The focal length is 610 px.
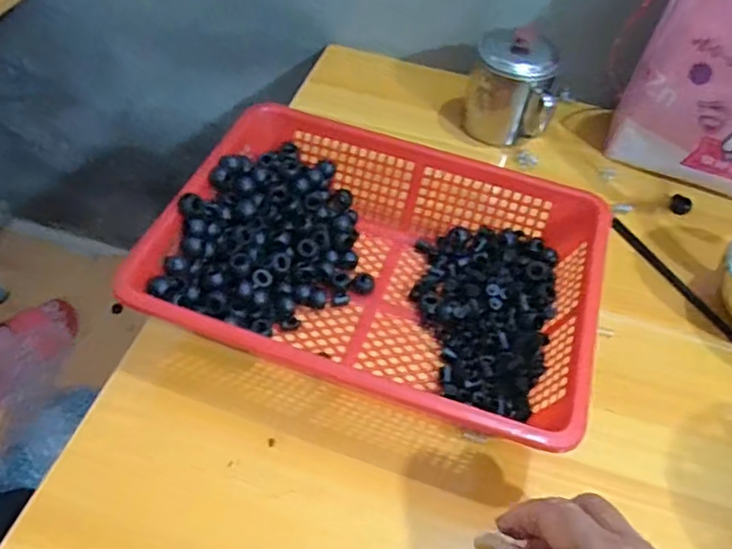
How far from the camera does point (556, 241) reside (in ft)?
1.599

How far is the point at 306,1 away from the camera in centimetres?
77.5

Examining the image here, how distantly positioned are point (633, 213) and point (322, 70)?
1.192ft

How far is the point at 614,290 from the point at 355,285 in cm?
21.2

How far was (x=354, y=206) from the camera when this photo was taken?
0.528 m

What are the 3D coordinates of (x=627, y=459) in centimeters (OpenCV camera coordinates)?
(18.1, 12.8, 42.6)

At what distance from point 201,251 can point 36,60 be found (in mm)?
699

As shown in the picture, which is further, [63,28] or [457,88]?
[63,28]

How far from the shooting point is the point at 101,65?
0.922m

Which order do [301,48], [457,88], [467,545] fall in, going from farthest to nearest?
[301,48], [457,88], [467,545]

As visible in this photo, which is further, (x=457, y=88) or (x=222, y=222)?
(x=457, y=88)

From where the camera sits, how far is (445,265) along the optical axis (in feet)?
1.630

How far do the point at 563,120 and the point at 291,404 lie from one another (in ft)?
1.453

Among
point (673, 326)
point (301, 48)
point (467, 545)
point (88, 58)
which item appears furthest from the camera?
point (88, 58)

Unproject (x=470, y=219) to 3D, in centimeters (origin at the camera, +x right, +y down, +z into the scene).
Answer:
(8.7, -4.6, 51.2)

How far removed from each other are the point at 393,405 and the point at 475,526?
0.307 feet

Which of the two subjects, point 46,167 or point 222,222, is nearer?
point 222,222

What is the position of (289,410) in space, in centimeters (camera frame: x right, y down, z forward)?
(-5.2, 9.3, 41.9)

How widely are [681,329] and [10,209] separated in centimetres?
114.6

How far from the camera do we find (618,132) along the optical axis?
60.8cm

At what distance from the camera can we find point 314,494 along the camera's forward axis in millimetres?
386

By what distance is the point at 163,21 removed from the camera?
2.768 feet

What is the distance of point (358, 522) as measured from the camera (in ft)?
1.229
